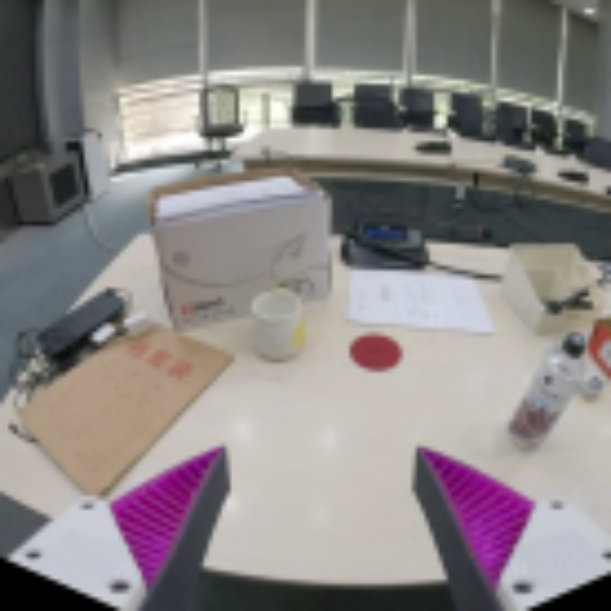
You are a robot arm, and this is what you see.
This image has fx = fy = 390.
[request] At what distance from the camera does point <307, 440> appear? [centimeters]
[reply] Roughly 51.7 cm from the viewpoint.
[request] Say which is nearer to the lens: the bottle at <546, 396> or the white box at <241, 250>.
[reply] The bottle is closest.
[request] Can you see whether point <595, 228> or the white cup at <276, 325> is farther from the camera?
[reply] It would be point <595, 228>.
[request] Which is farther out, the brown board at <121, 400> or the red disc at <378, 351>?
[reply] Farther: the red disc
